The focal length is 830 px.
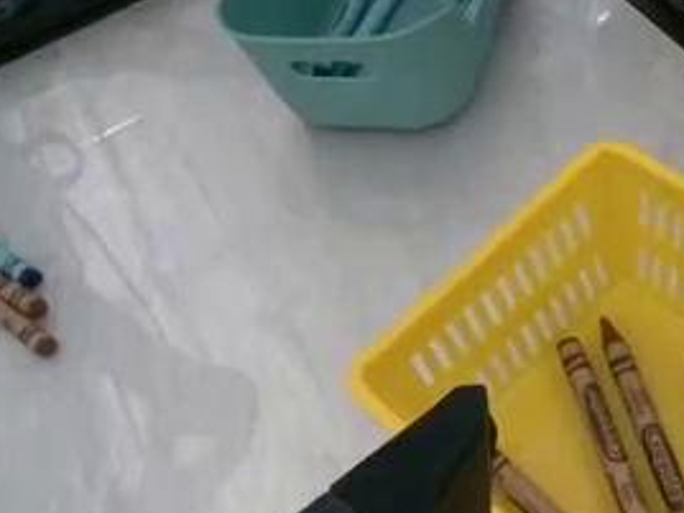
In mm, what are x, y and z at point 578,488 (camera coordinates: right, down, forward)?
(72, 72, 244)

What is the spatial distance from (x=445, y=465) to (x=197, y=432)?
9.59 inches

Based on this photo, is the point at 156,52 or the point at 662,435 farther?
the point at 156,52

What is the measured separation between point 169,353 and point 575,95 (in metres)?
0.200

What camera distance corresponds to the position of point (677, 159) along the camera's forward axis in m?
0.314

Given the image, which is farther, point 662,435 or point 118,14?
point 118,14

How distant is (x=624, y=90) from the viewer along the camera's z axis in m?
0.346

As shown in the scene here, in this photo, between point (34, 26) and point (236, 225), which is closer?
point (236, 225)

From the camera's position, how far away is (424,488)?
0.076 meters

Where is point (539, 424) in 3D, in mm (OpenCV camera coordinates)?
(64, 55, 261)

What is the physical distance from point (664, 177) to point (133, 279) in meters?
0.229

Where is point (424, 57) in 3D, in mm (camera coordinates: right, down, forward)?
(34, -78, 330)

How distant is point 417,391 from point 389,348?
20 mm

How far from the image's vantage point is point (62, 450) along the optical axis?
0.328 m

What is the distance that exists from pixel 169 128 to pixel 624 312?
0.250m

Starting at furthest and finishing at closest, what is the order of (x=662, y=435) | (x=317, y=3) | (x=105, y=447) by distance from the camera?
(x=317, y=3), (x=105, y=447), (x=662, y=435)

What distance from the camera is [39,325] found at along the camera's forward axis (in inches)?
14.73

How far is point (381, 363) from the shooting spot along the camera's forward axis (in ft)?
0.782

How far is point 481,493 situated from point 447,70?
0.272 metres

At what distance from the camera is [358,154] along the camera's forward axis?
0.376 m

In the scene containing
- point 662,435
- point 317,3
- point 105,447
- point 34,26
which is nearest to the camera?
point 662,435

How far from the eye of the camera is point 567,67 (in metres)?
0.367

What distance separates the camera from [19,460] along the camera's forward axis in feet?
1.092
